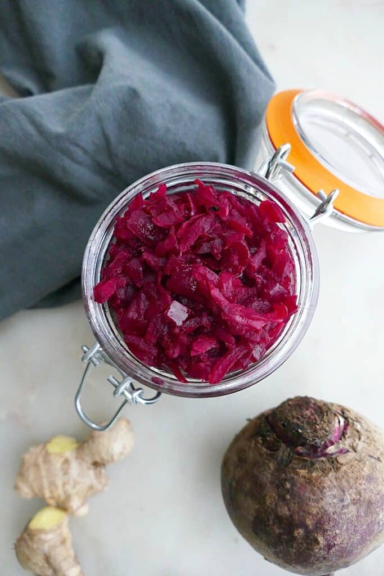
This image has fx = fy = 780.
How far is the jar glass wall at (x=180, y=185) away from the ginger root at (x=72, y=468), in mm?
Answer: ~148 mm
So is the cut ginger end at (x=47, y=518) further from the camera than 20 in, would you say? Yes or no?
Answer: no
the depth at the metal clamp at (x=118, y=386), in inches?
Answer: ~13.1 in
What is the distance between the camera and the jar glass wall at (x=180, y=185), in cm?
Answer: ~34.5 cm
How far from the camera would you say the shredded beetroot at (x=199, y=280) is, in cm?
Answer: ~29.3 cm
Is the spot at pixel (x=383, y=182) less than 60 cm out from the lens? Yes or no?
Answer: yes
